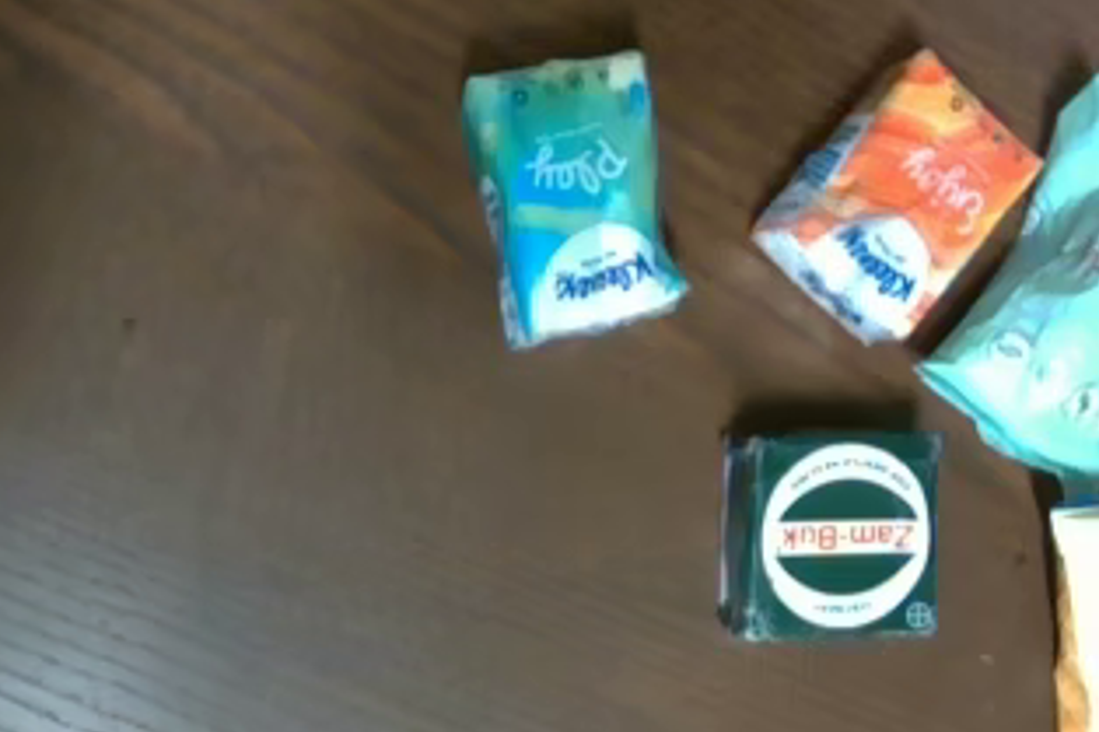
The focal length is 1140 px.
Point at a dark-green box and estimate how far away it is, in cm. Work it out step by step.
Location: (827, 495)
Opposite edges: (726, 537), (936, 537)
Size in pixels = 936 − 726 = 210 px
Physical size ≈ 6.6 cm
Depth = focal length × physical size ÷ size in pixels = 1140 × 6.6 ÷ 210 = 35.8 cm
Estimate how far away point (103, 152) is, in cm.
32.1
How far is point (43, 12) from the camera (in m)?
0.316
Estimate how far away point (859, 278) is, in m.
0.333
